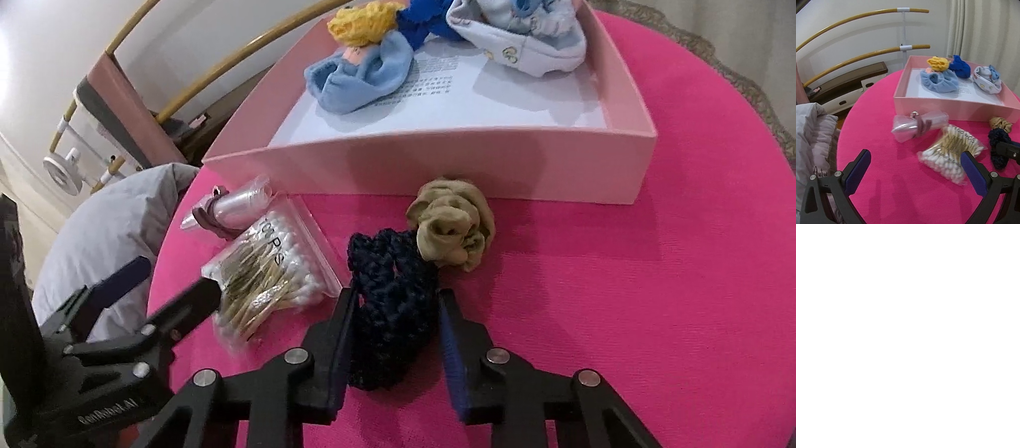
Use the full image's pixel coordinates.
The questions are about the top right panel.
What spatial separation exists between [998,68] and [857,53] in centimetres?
173.2

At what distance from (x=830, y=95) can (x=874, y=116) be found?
128.4 cm

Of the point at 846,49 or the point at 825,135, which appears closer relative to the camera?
the point at 825,135

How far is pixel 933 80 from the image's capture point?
11.17 inches

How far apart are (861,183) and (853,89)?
1249 mm

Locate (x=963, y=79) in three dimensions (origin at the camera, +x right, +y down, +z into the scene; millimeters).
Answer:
(190, -115, 331)

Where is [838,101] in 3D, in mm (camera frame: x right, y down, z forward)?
(-874, -144, 1175)

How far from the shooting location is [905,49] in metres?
1.075

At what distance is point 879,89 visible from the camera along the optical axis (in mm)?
314

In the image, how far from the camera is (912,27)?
120.5 cm

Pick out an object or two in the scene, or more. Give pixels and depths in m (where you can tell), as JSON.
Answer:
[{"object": "navy scrunchie", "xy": [998, 135], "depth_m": 0.133}, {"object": "round table", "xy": [883, 189], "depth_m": 0.135}, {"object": "grey padded jacket", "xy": [799, 143]}, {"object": "mauve band", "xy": [918, 126]}, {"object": "curtain", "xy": [992, 34]}]

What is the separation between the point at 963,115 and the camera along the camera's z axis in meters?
0.206

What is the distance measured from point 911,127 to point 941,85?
154mm

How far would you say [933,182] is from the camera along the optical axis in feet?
0.459

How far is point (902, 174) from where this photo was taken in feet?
0.500

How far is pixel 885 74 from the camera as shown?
1205 millimetres

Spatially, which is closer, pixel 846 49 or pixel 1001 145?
pixel 1001 145

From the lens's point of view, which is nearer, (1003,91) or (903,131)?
(903,131)
